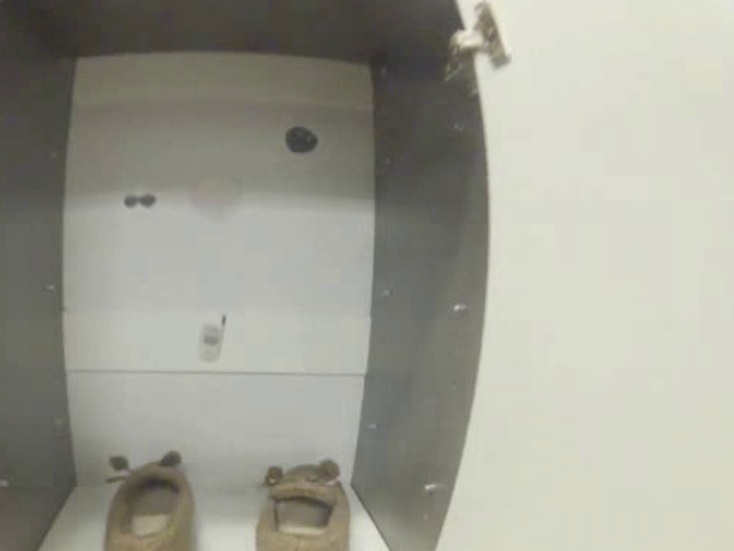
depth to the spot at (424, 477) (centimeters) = 36.1
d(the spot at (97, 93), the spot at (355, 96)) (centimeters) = 29.2
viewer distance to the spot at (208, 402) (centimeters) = 49.9
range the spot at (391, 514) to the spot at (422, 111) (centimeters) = 42.0
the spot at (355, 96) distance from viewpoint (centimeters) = 55.7
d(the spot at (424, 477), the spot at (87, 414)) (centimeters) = 37.2
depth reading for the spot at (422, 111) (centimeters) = 42.3
